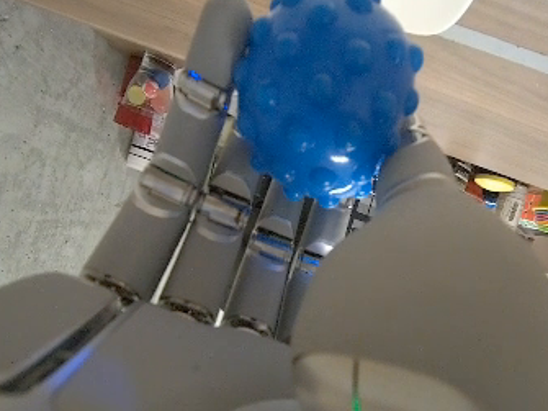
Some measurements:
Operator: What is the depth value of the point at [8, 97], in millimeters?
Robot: 618 millimeters
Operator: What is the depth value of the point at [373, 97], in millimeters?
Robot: 97 millimeters
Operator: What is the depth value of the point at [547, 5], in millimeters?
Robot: 203 millimeters
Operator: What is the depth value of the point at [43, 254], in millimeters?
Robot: 792 millimeters
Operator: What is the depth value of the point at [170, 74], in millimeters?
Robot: 781 millimeters
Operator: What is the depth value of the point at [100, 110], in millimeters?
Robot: 851 millimeters
